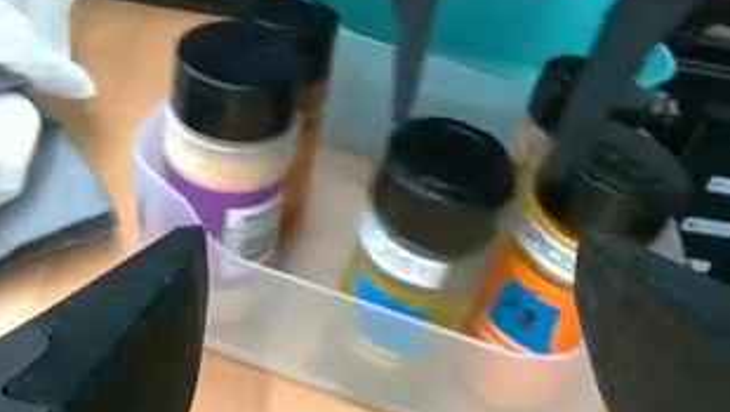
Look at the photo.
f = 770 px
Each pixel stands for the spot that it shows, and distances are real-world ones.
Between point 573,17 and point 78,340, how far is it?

459 millimetres

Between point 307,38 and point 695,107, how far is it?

393 millimetres

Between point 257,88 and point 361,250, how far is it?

66 millimetres

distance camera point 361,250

261 millimetres

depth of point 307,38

274 millimetres

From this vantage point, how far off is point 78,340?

71 millimetres

